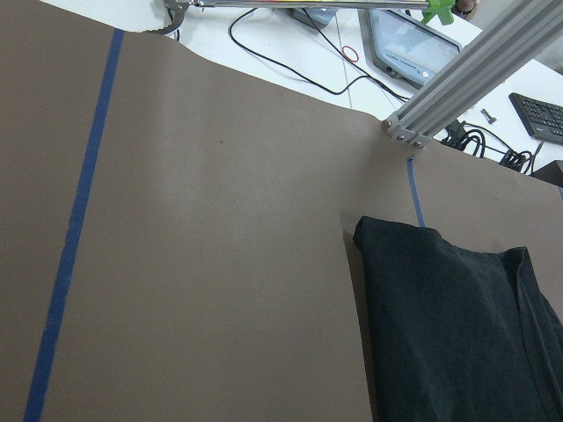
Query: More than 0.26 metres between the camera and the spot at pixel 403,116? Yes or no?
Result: yes
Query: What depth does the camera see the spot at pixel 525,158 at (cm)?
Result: 82.6 centimetres
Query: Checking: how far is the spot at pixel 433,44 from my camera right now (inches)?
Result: 38.8 inches
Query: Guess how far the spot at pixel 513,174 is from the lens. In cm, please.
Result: 71.6 centimetres
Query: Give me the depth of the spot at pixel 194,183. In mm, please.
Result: 400 millimetres
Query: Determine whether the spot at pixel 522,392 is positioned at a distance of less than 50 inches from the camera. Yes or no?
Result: yes
